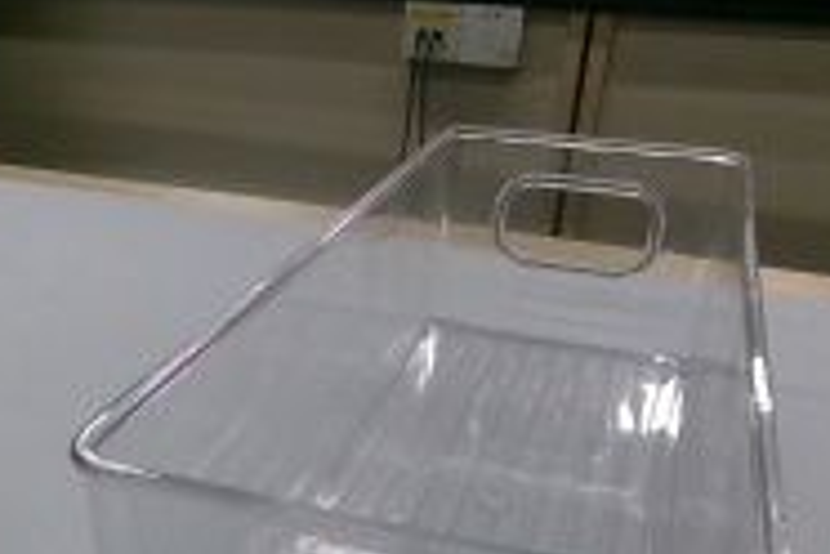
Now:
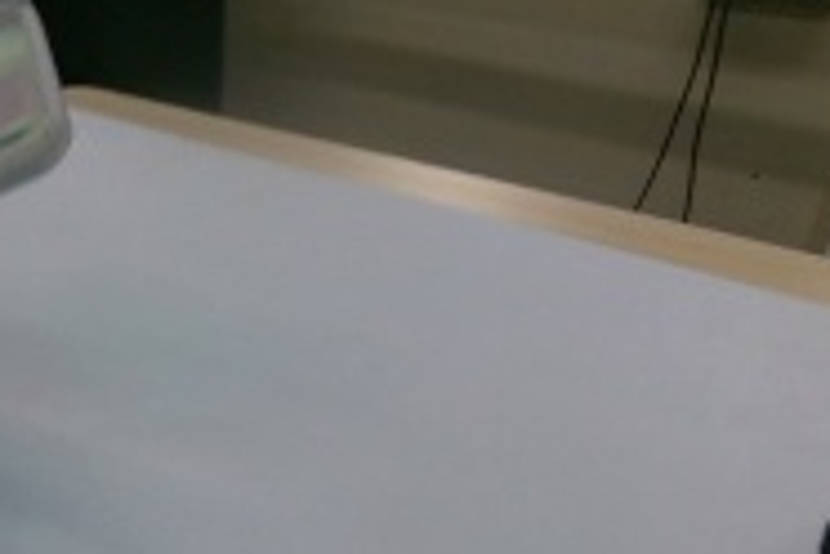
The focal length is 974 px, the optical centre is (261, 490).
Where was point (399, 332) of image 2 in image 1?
[49, 278]
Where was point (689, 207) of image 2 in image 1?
hidden
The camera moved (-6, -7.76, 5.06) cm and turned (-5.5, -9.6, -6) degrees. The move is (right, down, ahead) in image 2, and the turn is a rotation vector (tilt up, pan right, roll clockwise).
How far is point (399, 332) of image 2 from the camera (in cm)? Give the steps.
Match in image 1: (49, 278)
Lens distortion: small
Corrected for the turn = (49, 278) rotated by (5.5, 9.6, 6) degrees = (240, 170)
Shift in y = 170 - 332 = -162 px
Pixels from centre = 170 - 490 = -320 px
Depth = (focal length * move down - pixels from centre * move ahead) / shift = (974 * (-7.76) - (-320) * 5.06) / (-162) = (-7558.24 - (-1619.2)) / (-162) = -5939.04 / (-162) = 36.7 cm
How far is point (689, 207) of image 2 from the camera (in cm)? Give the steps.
Match in image 1: hidden, so can't triangulate
Depth by eye ~ 142.2 cm
